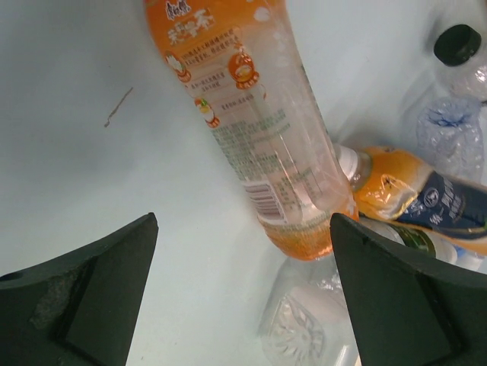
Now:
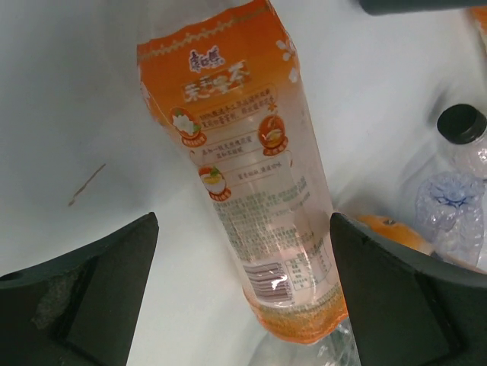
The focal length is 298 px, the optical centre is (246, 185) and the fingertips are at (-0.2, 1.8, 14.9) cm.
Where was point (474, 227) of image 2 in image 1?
[474, 148]
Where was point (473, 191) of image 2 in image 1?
[470, 109]
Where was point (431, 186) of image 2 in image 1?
[430, 112]
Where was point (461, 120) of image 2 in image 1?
[456, 40]
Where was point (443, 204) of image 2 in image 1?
[442, 126]
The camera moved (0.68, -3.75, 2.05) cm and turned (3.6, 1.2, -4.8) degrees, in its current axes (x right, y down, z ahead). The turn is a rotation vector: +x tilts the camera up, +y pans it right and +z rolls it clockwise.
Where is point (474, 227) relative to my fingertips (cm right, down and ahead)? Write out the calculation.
Match in image 1: (474, 148)
Lens distortion: small
With the camera's turn undone = (474, 148) rotated by (-3.6, -1.2, 4.8) degrees = (465, 186)
Shift in y = 186 - 227 = -41 px
Pixels from centre = 186 - 185 = 1 px
Depth = (focal length * move down - pixels from centre * move ahead) / shift = (298 * (-3.75) - 1 * 2.05) / (-41) = (-1117.5 - 2.05) / (-41) = -1119.55 / (-41) = 27.3 cm
Right of the camera: about 21.2 cm
Down from the camera: about 3.9 cm
From the fingertips = (right, down, depth) - fingertips = (21.2, 3.9, 27.3) - (-0.2, 1.8, 14.9) = (21.4, 2.1, 12.4) cm
If I closed now, would that point be between the fingertips? no
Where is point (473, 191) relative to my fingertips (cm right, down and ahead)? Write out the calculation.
Match in image 1: (470, 109)
Lens distortion: small
With the camera's turn undone = (470, 109) rotated by (-3.6, -1.2, 4.8) degrees = (462, 148)
Shift in y = 148 - 191 = -43 px
Pixels from centre = 148 - 185 = -37 px
Depth = (focal length * move down - pixels from centre * move ahead) / shift = (298 * (-3.75) - (-37) * 2.05) / (-43) = (-1117.5 - (-75.85)) / (-43) = -1041.65 / (-43) = 24.2 cm
Right of the camera: about 18.7 cm
Down from the camera: about 0.5 cm
From the fingertips = (right, down, depth) - fingertips = (18.7, 0.5, 24.2) - (-0.2, 1.8, 14.9) = (18.9, -1.3, 9.3) cm
If I closed now, would that point be between the fingertips? no
